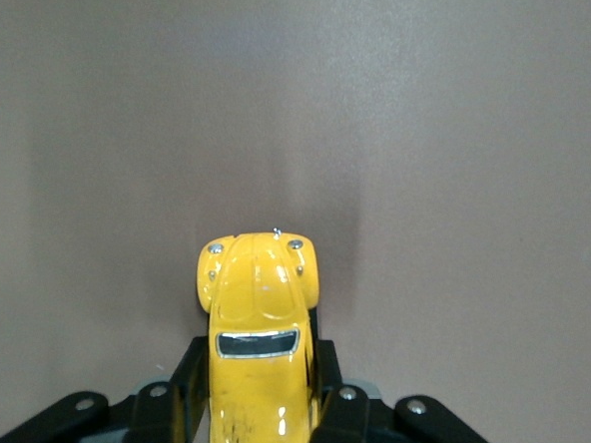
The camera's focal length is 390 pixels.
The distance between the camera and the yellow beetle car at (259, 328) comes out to 13.3 cm.
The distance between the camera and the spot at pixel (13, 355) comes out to 16.4 cm.
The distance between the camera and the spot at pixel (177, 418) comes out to 10.8 cm.
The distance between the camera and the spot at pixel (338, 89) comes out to 16.7 cm.
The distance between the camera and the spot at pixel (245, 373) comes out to 13.0 cm.
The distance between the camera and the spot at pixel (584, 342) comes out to 17.5 cm.
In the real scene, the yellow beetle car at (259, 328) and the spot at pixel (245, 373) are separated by 1.6 cm, point to point.
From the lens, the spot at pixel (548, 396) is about 17.5 cm away.
